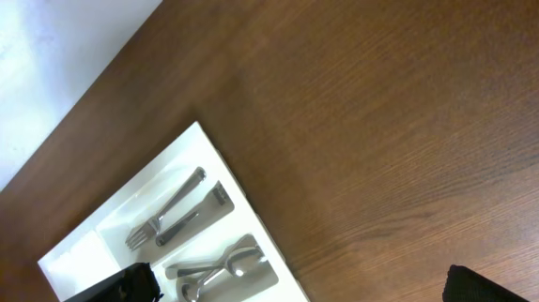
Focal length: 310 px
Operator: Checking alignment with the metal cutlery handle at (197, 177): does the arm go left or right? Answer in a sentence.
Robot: Relative to the end effector, the metal cutlery handle at (197, 177) falls on the left.
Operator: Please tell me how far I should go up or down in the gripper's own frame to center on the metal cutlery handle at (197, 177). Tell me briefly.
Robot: It's 12.0 cm down in the gripper's frame.
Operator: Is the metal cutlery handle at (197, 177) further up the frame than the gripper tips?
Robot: Yes.
